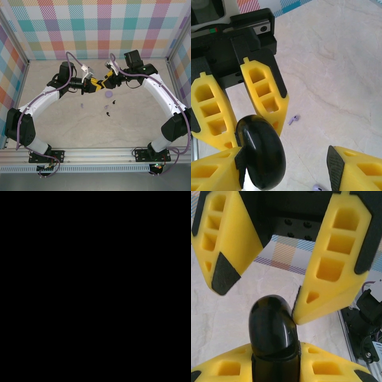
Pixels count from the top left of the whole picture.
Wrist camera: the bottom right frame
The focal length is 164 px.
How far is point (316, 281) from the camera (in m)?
0.073
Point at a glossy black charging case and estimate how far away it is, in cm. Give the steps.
Location: (272, 328)
Edges: (251, 345), (299, 341)
Span in the image = √((299 - 251)² + (345 - 341)²) = 48 px
Physical span ≈ 2.1 cm
Depth = focal length × physical span / span in the image = 164 × 2.1 / 48 = 7.2 cm
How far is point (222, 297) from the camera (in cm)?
47.6
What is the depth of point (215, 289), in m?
0.096
